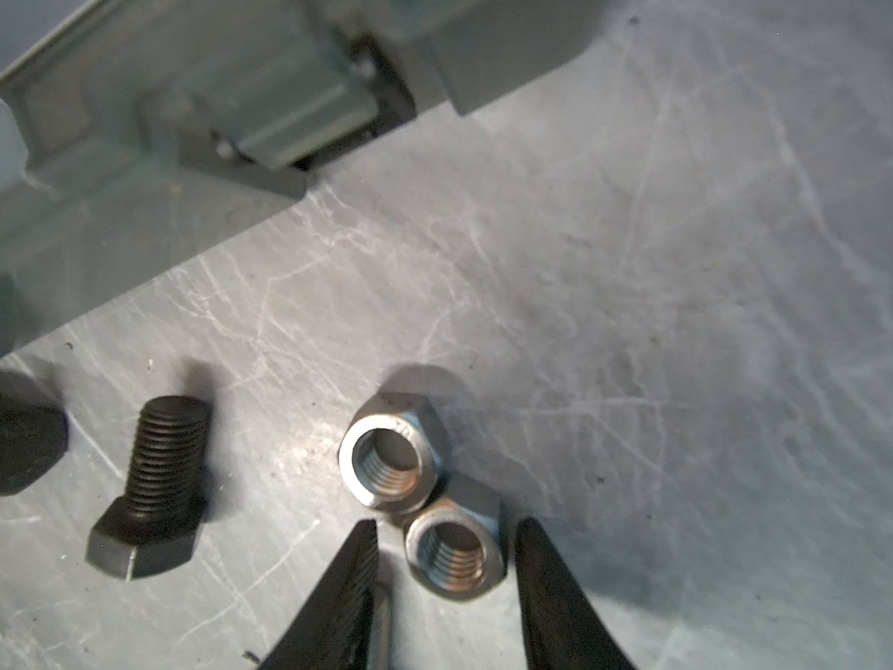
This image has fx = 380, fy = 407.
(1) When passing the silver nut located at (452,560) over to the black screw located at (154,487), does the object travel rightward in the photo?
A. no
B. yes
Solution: A.
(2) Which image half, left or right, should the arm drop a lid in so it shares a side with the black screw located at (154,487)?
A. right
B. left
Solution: B.
